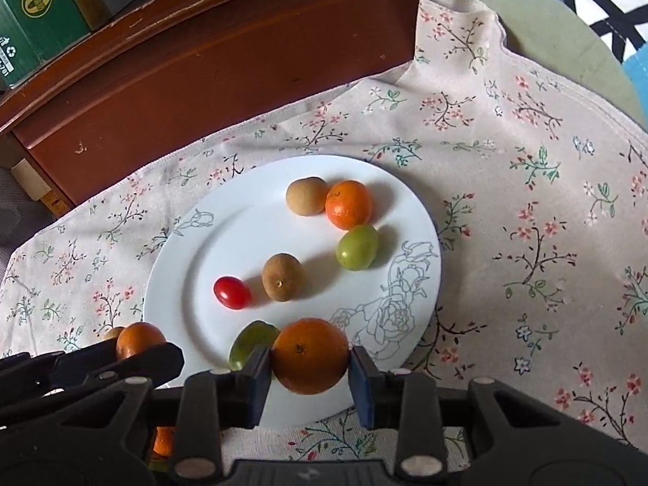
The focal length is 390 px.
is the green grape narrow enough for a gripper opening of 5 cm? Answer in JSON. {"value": true}
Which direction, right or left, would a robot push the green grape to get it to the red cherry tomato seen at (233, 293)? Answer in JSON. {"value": "left"}
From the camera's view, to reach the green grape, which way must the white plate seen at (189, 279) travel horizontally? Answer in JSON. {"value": "right"}
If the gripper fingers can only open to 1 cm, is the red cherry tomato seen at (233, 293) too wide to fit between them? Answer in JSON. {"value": true}
